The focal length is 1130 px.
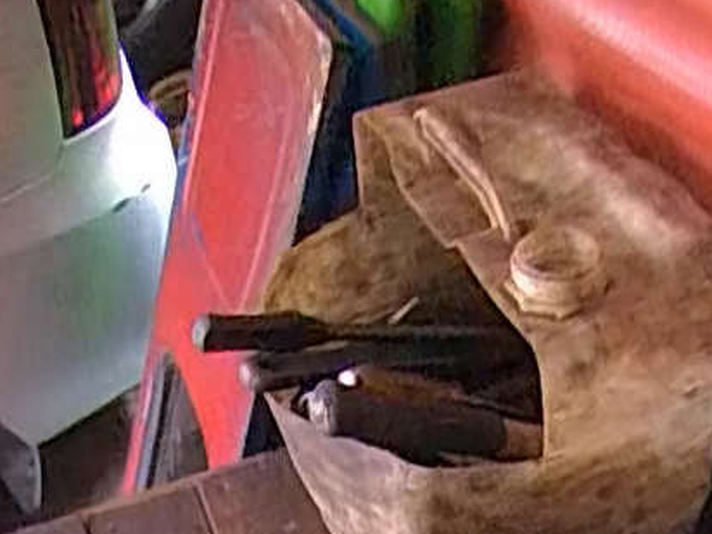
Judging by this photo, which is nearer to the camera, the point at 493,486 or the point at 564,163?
the point at 493,486

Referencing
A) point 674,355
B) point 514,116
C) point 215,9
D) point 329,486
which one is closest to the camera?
point 674,355

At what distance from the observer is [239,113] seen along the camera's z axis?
1.076m

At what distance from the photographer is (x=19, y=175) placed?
1404mm

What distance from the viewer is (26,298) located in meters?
1.529

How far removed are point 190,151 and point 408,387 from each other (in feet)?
1.662

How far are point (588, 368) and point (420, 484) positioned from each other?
0.405ft

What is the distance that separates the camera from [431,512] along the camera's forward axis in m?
0.699

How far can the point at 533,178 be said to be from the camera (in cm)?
77.4

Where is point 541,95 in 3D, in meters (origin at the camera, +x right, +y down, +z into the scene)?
(0.135, -0.125, 0.848)

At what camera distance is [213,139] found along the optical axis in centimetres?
114.8

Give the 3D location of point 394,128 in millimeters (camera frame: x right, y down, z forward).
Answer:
(27, -97, 810)

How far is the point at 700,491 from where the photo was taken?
785mm

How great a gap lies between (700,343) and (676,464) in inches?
4.26

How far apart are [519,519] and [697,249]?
199mm

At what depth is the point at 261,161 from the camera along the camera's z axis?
42.19 inches

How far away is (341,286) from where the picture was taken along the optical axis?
35.76 inches

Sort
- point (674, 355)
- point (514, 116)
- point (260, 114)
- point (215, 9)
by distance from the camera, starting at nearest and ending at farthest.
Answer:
point (674, 355) → point (514, 116) → point (260, 114) → point (215, 9)

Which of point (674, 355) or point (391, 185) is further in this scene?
point (391, 185)

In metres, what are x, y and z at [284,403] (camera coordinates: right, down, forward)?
(-0.047, 0.090, 0.741)

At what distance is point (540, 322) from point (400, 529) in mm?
167

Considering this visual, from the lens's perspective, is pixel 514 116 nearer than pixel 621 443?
No

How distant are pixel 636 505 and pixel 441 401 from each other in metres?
0.147
